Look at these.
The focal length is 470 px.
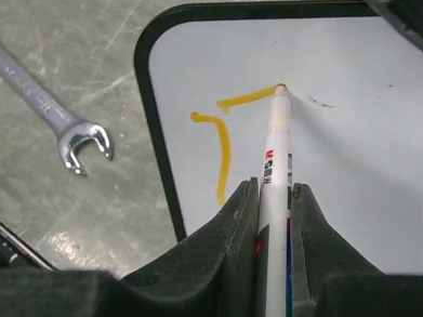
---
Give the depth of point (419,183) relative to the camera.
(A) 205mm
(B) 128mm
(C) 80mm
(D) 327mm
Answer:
(A)
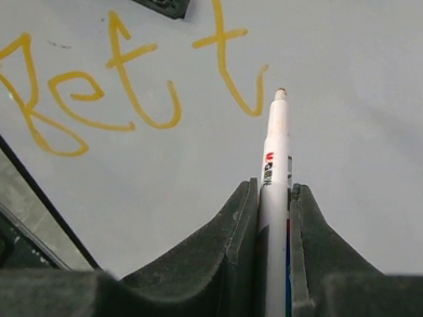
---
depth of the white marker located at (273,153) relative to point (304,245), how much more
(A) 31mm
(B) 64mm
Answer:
(B)
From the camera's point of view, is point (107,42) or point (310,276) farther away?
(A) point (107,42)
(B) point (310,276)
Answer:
(A)
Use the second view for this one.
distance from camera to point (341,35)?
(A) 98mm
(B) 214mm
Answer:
(B)
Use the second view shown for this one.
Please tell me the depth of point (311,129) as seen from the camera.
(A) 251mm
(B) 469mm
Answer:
(A)
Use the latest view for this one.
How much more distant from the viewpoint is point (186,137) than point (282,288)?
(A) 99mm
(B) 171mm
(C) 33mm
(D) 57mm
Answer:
(B)
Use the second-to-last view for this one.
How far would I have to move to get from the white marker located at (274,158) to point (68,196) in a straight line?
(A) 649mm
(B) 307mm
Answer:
(B)
